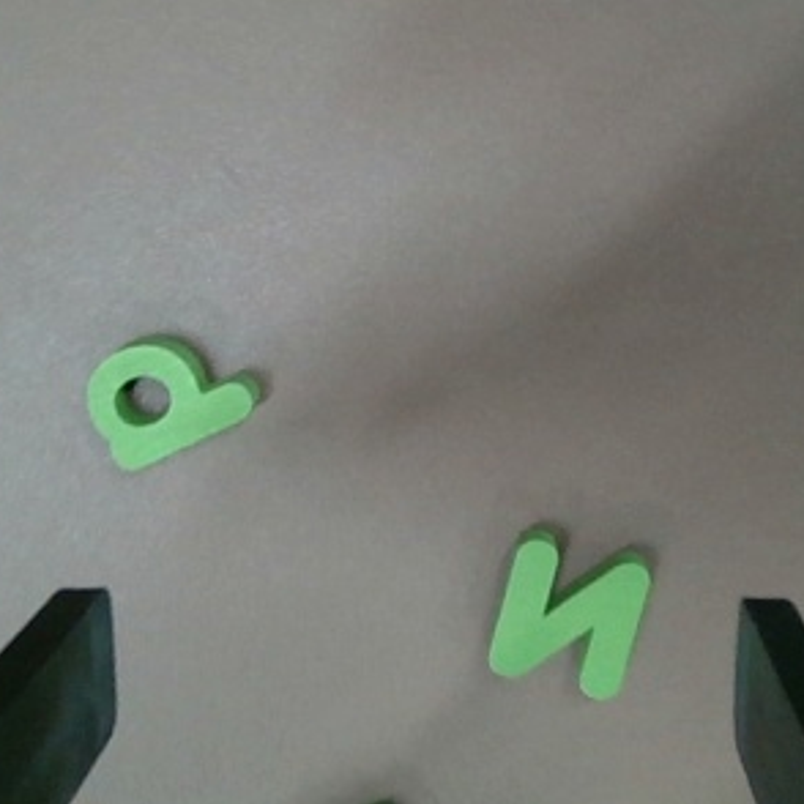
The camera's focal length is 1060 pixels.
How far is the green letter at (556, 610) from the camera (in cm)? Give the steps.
Actual size ~ 2.9 cm
Edges: (505, 596), (634, 631)
Size in the image = sqrt((634 - 505)**2 + (631 - 596)**2) = 134 px
Distance = focal length * actual size / size in the image = 1060 * 2.9 / 134 = 22.9 cm
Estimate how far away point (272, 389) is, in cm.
23.0
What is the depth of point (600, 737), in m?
0.240
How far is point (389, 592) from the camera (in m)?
0.235
